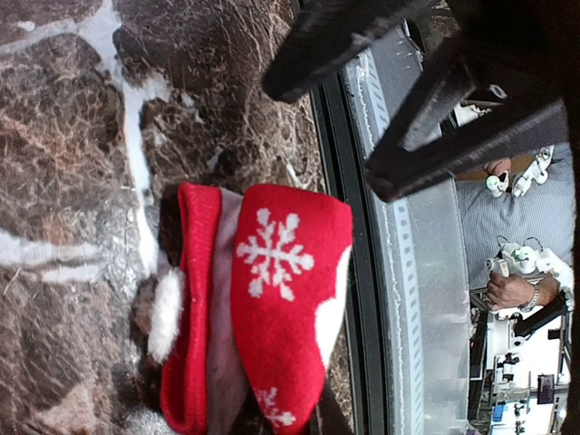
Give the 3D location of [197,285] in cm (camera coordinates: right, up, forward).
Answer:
(-2.2, -1.7, 7.7)

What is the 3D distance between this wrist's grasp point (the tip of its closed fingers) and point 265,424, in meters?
0.028

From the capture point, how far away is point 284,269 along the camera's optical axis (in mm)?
81

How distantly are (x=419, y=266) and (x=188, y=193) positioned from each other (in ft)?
0.750

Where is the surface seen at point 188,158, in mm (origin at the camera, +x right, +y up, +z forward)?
(-29, 19, 92)

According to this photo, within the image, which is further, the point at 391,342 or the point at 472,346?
the point at 472,346

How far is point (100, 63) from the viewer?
71mm

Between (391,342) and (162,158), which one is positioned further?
(391,342)

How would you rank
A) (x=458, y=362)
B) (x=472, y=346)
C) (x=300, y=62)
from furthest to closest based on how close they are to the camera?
(x=472, y=346) > (x=458, y=362) > (x=300, y=62)

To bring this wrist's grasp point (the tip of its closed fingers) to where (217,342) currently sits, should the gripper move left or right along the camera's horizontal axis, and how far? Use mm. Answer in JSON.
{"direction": "left", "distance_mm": 19}

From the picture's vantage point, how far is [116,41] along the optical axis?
2.95 inches

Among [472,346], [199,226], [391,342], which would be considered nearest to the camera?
[199,226]

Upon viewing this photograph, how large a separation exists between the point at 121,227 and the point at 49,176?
0.023 meters

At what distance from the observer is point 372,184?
0.083 metres

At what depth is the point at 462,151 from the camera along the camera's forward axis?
2.59 inches

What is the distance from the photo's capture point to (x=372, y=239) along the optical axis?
190mm

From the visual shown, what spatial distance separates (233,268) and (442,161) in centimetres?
6.1

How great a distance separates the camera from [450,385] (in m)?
0.345

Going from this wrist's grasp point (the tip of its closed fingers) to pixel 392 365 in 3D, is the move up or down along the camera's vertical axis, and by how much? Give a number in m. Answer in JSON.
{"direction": "down", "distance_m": 0.050}

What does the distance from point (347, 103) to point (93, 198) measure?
0.577 ft

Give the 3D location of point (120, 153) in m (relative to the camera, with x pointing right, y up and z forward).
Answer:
(-0.043, 0.017, 0.074)

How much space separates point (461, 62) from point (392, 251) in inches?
5.51

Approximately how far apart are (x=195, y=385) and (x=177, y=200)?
0.169ft

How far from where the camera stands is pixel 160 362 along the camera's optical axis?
0.069 metres

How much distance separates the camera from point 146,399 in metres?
0.067

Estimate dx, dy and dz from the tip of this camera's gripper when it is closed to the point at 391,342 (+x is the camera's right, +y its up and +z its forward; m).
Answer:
(0.072, -0.032, 0.101)

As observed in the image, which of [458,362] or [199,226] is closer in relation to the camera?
[199,226]
